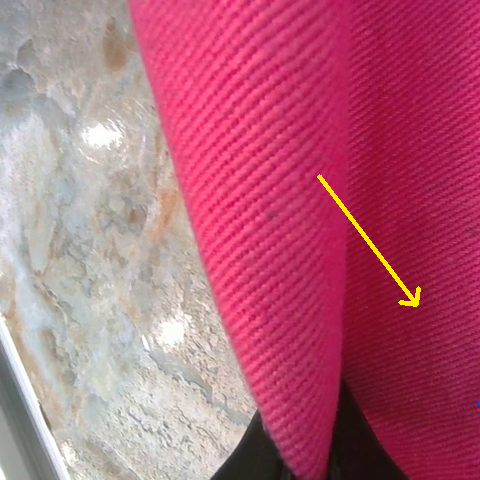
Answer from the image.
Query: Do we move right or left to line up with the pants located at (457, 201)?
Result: Right
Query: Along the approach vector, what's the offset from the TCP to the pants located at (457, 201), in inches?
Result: About 0.3 in
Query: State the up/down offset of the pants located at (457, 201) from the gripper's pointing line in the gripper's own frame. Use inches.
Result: Up 1.8 in
